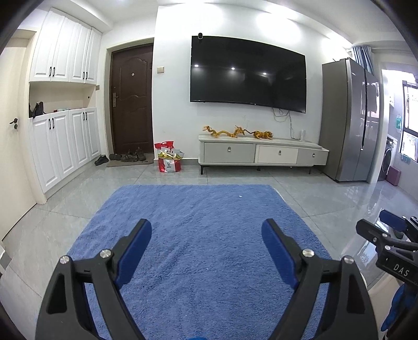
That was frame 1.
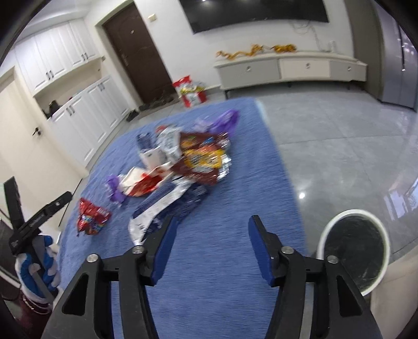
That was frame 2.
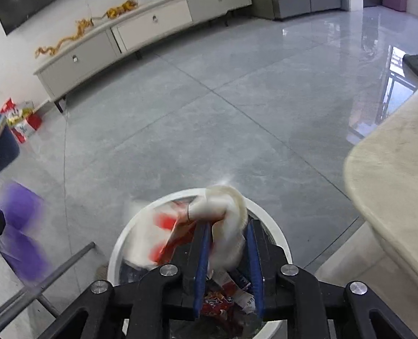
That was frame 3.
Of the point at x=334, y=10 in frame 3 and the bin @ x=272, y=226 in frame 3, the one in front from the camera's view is the bin @ x=272, y=226 in frame 3.
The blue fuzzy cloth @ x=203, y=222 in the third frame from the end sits 0.39 m from the camera.
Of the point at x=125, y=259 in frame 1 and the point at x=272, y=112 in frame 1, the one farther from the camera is the point at x=272, y=112 in frame 1.
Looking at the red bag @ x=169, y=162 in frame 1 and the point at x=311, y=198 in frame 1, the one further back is the red bag @ x=169, y=162 in frame 1.
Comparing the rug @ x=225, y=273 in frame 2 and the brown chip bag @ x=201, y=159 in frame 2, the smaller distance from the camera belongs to the rug.
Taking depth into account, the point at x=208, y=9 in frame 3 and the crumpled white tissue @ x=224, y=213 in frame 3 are 1.87 m apart.
